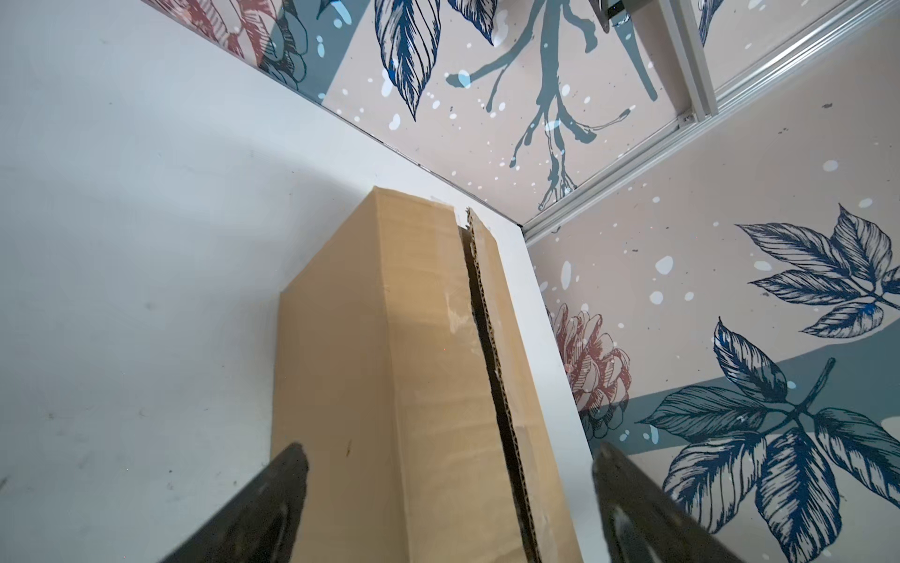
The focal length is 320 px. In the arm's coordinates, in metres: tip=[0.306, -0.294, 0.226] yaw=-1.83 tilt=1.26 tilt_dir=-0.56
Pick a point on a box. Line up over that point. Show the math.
Box: at (404, 401)
Spot straight below the gripper: (228, 510)
Offset right in the image ≈ 0.020 m
Offset up in the image ≈ 0.032 m
Image right, in the arm's axes = (cos(yaw), sin(yaw)) = (cos(-1.83), sin(-1.83)) = (-0.256, -0.967)
Image up, in the arm's axes = (-sin(yaw), cos(yaw)) = (0.967, -0.256)
Move = offset right * image right + offset up * image up = 0.020 * (-0.256, -0.967) + 0.032 * (0.967, -0.256) = (0.026, -0.028) m
New position = tip + move = (0.306, -0.294) + (0.026, -0.028) = (0.332, -0.322) m
Length of the move = sqrt(0.026^2 + (-0.028)^2) = 0.038 m
Lined up before the move (within 0.02 m)? 0.038 >= 0.02, so no
